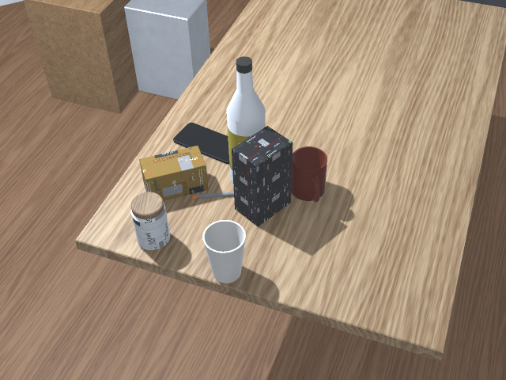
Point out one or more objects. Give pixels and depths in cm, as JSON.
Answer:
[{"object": "cup", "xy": [224, 241], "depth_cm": 124.6}, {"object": "box", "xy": [262, 175], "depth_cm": 124.8}]

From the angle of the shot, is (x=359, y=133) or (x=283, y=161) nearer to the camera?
(x=283, y=161)

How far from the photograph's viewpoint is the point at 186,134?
1.529 meters

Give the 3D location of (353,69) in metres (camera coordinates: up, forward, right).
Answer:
(0.310, 1.708, 0.257)

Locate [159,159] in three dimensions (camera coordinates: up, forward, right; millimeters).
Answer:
(63, 1377, -194)

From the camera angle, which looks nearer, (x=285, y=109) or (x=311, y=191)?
(x=311, y=191)

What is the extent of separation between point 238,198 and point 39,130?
5.495 ft

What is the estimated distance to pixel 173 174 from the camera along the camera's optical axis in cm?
135.2

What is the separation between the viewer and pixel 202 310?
2120 mm

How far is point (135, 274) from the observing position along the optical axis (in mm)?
2226

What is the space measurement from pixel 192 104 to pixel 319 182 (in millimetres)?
430

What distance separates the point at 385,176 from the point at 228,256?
446 mm

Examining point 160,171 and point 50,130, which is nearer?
point 160,171

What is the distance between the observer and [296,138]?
1.525 metres

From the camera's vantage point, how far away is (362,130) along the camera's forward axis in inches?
60.70

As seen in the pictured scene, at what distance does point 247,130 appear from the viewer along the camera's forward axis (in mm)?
1296

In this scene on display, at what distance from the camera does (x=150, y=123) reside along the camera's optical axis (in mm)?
2768

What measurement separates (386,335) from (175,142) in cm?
65.2
